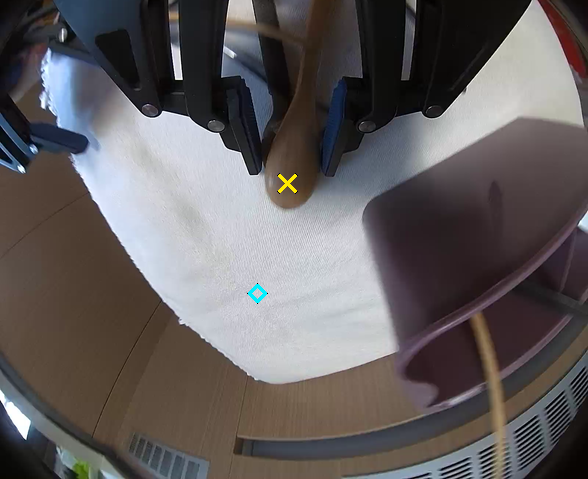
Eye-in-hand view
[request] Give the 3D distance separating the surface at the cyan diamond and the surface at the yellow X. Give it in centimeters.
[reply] 10.3
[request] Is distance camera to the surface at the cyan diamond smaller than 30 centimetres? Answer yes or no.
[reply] Yes
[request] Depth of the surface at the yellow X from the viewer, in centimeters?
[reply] 10.8
